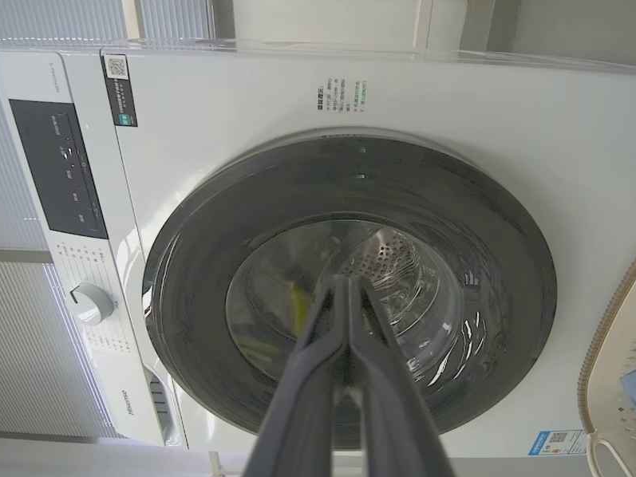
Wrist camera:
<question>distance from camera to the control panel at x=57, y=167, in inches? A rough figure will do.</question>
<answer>16 inches.</answer>
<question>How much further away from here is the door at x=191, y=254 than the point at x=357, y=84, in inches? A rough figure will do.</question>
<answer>2 inches.</answer>
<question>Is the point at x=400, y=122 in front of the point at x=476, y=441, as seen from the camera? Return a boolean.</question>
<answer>True</answer>
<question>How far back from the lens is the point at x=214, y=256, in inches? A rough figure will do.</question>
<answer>16 inches.</answer>
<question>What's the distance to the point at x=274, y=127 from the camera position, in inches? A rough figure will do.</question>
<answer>15 inches.</answer>
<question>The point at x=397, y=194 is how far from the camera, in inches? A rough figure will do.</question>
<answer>14 inches.</answer>
